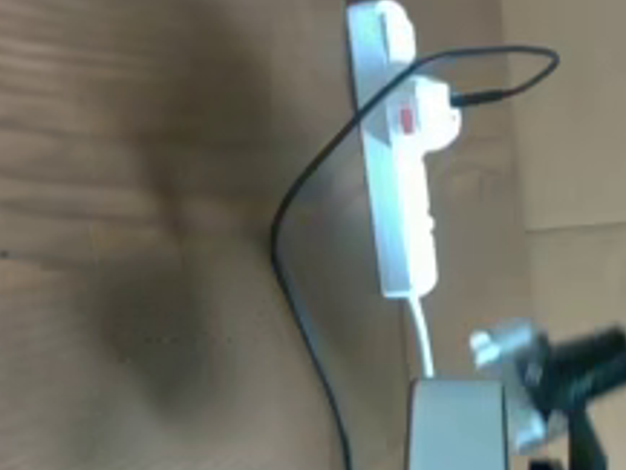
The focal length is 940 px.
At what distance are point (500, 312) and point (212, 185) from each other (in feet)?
1.659

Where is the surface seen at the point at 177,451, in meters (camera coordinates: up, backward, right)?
(-0.097, -0.436, -0.059)

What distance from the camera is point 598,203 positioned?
985 mm

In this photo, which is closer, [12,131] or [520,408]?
[520,408]

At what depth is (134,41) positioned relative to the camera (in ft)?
1.429

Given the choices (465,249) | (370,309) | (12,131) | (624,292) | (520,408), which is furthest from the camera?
(624,292)

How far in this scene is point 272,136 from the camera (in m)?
0.542

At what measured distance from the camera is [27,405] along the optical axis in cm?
36.0

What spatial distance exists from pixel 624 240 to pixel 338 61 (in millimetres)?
485

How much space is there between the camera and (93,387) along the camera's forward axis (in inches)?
15.44

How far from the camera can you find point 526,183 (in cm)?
102.5

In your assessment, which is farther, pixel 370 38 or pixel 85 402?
pixel 370 38

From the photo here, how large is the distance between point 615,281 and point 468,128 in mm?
261

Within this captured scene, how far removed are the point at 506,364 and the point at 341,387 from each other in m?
0.277

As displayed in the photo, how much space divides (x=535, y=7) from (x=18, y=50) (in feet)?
2.432

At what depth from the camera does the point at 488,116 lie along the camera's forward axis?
36.97 inches

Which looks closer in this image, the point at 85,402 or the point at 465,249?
the point at 85,402

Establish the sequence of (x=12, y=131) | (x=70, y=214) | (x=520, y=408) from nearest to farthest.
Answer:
(x=520, y=408) < (x=12, y=131) < (x=70, y=214)

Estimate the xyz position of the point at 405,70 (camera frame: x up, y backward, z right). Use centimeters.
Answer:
(11.3, -64.6, 6.6)

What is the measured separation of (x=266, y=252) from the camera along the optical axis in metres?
0.524

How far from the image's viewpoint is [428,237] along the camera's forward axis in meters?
0.675

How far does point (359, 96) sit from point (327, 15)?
0.196ft

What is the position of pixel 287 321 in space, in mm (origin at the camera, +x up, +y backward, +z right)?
(-49, -537, -12)
